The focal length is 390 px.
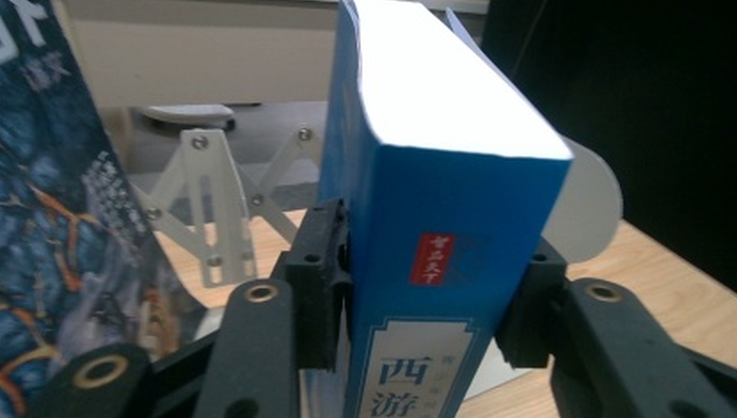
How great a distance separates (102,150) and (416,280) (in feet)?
0.669

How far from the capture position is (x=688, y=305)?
0.396 m

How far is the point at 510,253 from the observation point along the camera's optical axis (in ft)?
0.231

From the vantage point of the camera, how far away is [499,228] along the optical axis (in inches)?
2.64

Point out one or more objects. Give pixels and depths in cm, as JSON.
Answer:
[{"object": "blue book", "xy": [443, 209], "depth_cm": 6.4}, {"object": "dark book", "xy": [43, 226], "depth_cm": 15.2}]

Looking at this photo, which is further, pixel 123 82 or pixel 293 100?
pixel 293 100

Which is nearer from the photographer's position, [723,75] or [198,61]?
[723,75]

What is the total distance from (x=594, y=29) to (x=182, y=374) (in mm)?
1553

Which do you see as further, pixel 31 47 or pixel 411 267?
pixel 31 47

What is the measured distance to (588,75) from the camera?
1.306m

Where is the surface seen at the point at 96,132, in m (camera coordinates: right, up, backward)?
(-0.143, 0.040, -0.199)

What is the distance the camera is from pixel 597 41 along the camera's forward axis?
1261mm

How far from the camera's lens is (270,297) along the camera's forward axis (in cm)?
6.8

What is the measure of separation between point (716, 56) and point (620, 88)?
24.5cm

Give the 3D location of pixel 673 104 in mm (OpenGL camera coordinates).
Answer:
(878, 301, -1101)

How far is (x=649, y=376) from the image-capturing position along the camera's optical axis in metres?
0.053

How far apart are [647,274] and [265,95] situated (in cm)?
130.7

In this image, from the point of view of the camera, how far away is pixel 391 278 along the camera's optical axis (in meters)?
0.072
